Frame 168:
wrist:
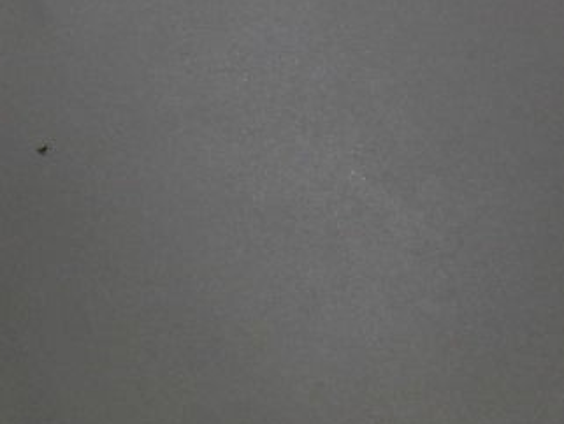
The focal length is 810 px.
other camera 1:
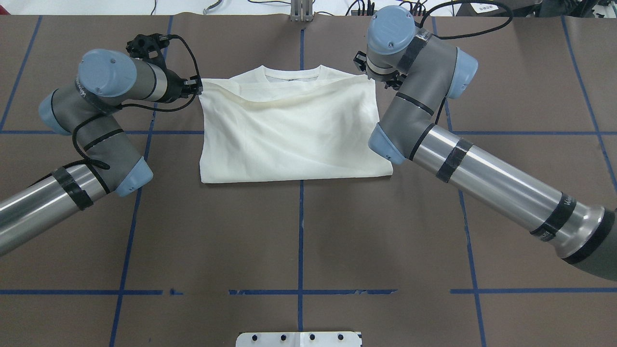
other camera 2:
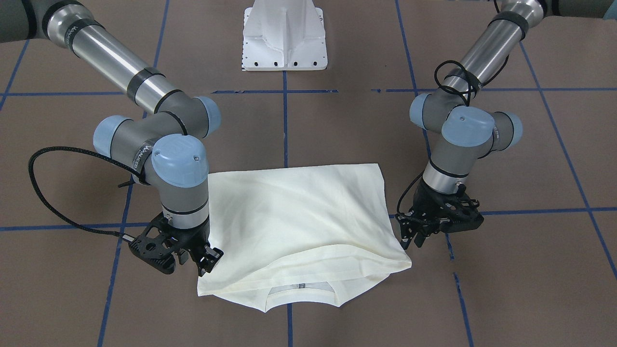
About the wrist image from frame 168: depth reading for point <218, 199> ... 27 cm.
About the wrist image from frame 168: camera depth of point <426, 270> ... 25 cm.
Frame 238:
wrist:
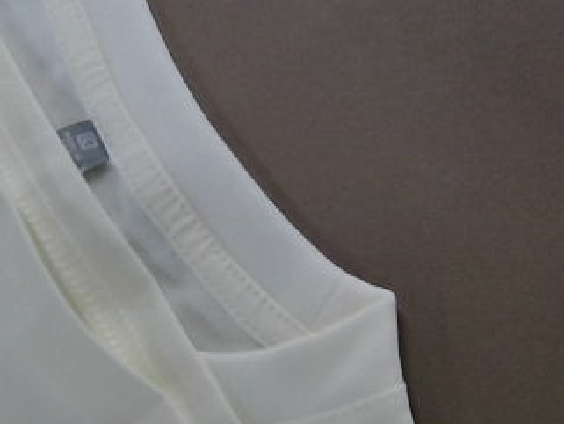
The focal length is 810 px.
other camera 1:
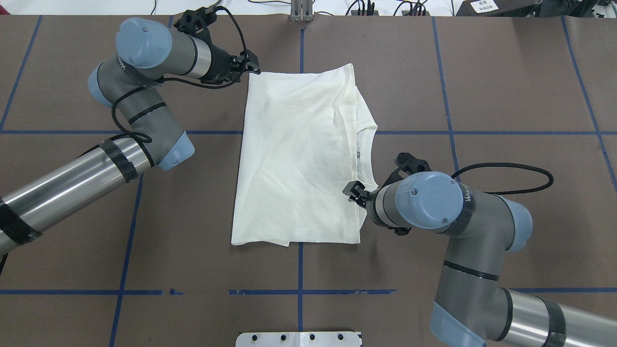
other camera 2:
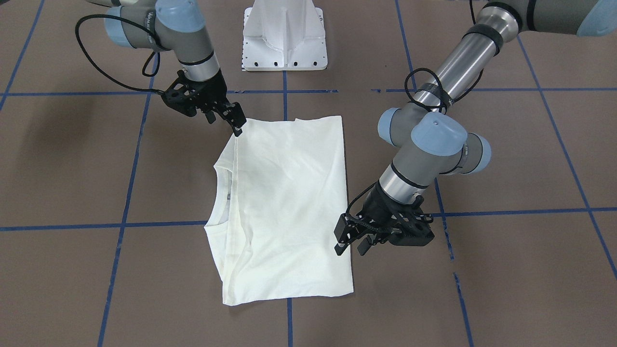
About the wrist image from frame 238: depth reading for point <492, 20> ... 21 cm.
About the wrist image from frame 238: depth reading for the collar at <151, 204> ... 23 cm.
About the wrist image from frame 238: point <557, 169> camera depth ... 20 cm.
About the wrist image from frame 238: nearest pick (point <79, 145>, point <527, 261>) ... Point <527, 261>.
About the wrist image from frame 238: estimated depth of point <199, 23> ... 23 cm.
